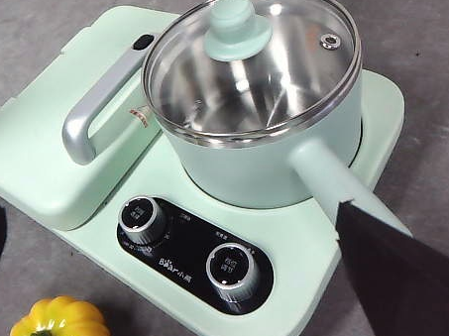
Lateral offset, tool tip to the lid at pixel (258, 62)? -> 5.9 cm to the right
if the hand moves 11 cm straight ahead, does it still fall short of the lid at pixel (258, 62)
True or false? -> True
